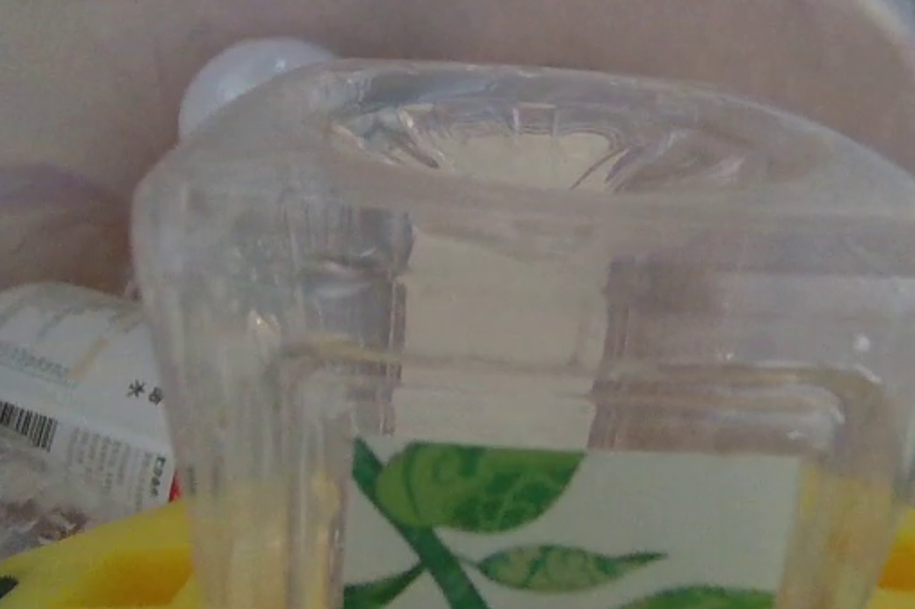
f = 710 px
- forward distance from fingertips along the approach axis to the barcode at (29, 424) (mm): 77
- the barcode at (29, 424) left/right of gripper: left
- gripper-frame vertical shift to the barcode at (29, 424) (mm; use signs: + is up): -54
